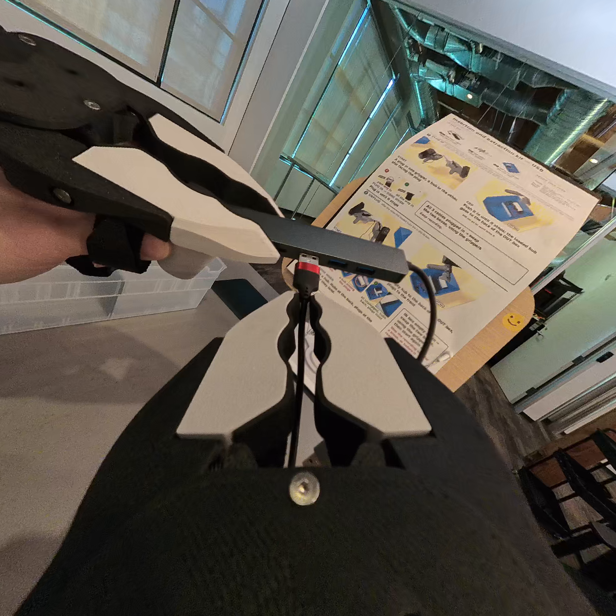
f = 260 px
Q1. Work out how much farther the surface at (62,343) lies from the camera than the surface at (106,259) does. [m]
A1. 0.165 meters.

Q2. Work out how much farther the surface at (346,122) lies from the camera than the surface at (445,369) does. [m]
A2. 4.122 meters.

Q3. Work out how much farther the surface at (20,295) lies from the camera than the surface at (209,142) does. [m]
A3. 0.093 meters.

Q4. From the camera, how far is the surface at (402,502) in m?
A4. 0.048 meters.

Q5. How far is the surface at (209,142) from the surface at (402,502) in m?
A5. 0.193 meters.

